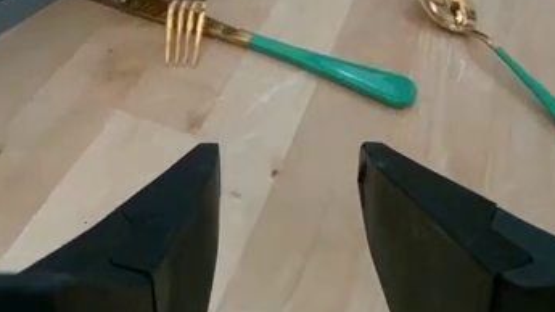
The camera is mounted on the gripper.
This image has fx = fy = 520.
In an unaltered print of this photo, which half, left or right, should you tell a friend to check for the teal handle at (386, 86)?
right
Between saying the teal handle is on the photo's right and saying it is on the photo's left, which is the mistake, the first or the second?
the second
